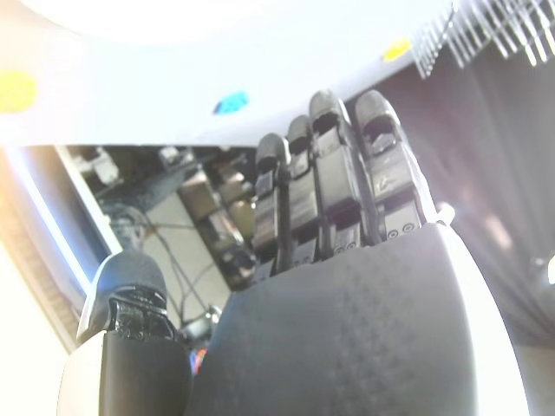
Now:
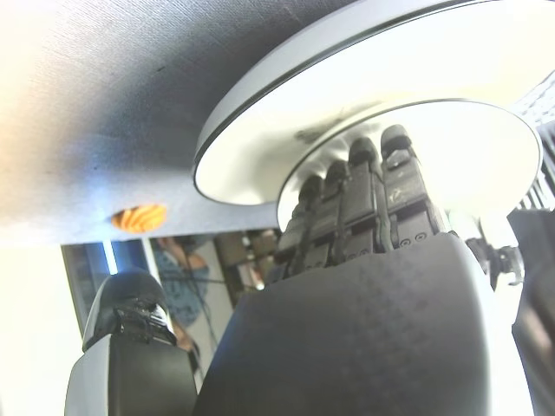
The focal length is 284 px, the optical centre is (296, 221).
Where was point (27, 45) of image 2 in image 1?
out of view
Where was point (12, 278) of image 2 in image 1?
out of view
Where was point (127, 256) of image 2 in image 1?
[58, 199]
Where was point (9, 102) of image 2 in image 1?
out of view
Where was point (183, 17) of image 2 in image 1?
out of view
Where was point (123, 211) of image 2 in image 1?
out of view
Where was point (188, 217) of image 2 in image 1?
[82, 112]
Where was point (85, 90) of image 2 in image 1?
out of view
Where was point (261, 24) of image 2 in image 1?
out of view
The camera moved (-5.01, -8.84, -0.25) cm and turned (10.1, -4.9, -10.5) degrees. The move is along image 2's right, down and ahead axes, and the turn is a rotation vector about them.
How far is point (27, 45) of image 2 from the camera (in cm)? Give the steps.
Match in image 1: out of view, so can't triangulate
Depth by eye ≈ 7.6 cm
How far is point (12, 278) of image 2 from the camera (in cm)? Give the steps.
Match in image 1: out of view, so can't triangulate
Depth by eye ≈ 39.5 cm
